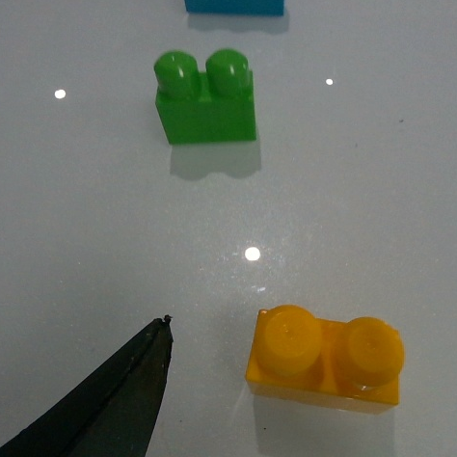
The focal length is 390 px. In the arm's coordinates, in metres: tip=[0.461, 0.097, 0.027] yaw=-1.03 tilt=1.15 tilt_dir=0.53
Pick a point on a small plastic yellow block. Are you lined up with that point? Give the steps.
Small plastic yellow block: at (324, 359)
Spot straight below the gripper: (300, 370)
Offset right in the picture: about 0.010 m
Offset up in the picture: about 0.008 m
Picture right, in the arm's axes = (cos(yaw), sin(yaw)) = (cos(-1.03), sin(-1.03)) = (0.515, -0.857)
Picture up, in the arm's axes = (-sin(yaw), cos(yaw)) = (0.857, 0.515)
Move = offset right * picture right + offset up * picture up = 0.010 * (0.515, -0.857) + 0.008 * (0.857, 0.515) = (0.012, -0.004) m
New position = tip + move = (0.461, 0.097) + (0.012, -0.004) = (0.473, 0.093) m
Distance to move = sqrt(0.012^2 + (-0.004)^2) = 0.013 m
Lined up (within 0.02 m)? 0.013 < 0.02, so yes
